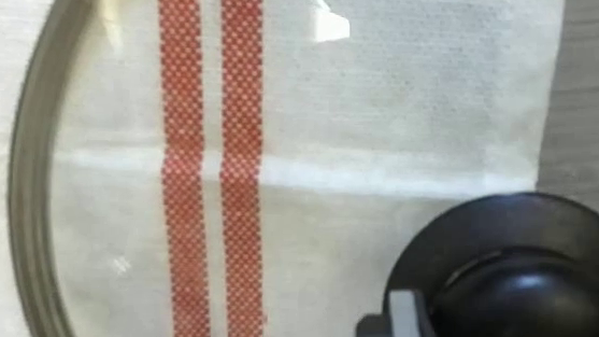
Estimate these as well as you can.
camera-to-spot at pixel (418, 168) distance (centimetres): 20.3
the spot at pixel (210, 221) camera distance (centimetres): 21.3
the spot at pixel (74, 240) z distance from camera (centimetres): 21.9
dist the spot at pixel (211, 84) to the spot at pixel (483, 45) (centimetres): 6.8
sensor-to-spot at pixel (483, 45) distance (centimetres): 19.3
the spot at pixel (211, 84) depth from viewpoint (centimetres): 20.2
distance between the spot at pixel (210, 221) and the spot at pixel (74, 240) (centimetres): 3.7
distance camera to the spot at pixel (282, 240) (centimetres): 21.3
